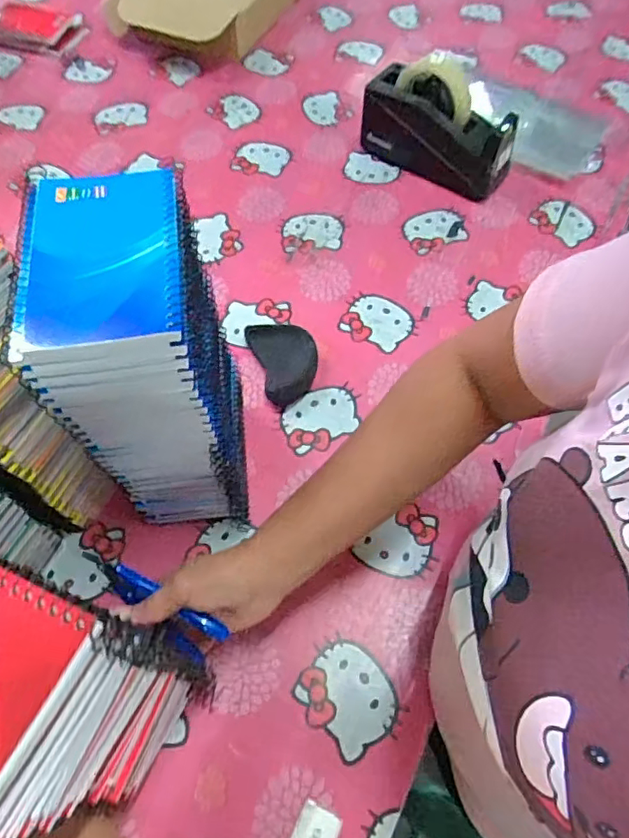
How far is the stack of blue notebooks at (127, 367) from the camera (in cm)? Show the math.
Opposite edges: (118, 173), (152, 522)
Real size ≈ 27.4 cm
Size in pixels = sqrt((152 - 118)^2 + (522 - 173)^2) = 351 px
Focal length ≈ 560 px
Depth = focal length * real size / size in pixels = 560 * 27.4 / 351 = 43.7 cm
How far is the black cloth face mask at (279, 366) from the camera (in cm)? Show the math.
Opposite edges: (281, 324), (281, 411)
Real size ≈ 9.5 cm
Size in pixels = 411 - 324 = 87 px
Depth = focal length * real size / size in pixels = 560 * 9.5 / 87 = 61.1 cm
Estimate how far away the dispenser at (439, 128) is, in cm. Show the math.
Opposite edges: (365, 87), (512, 152)
Real size ≈ 20.9 cm
Size in pixels = sqrt((512 - 365)^2 + (152 - 87)^2) = 161 px
Depth = focal length * real size / size in pixels = 560 * 20.9 / 161 = 72.7 cm
